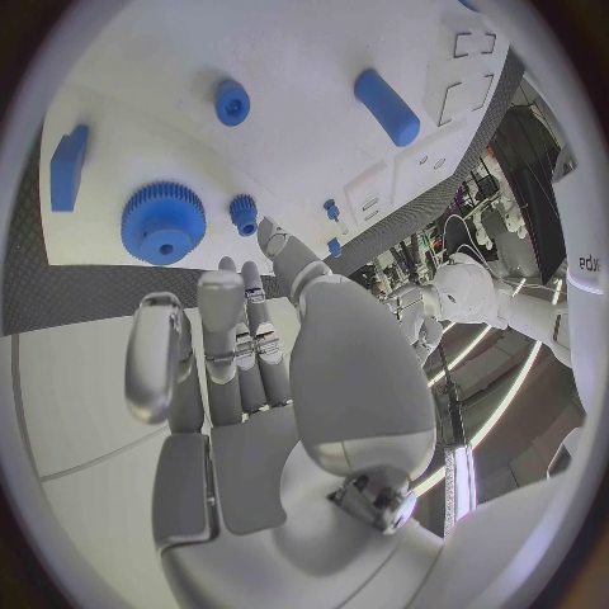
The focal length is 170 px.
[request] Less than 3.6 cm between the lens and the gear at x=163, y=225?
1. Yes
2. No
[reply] 2.
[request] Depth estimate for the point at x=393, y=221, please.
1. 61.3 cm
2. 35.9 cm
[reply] 2.
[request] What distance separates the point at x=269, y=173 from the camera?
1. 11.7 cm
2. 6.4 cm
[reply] 1.
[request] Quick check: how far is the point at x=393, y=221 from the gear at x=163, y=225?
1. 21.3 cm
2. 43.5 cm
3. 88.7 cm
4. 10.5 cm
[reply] 2.
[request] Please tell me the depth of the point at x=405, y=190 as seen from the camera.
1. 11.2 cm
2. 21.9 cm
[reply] 2.
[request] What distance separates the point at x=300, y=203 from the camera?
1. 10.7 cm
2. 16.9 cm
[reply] 2.
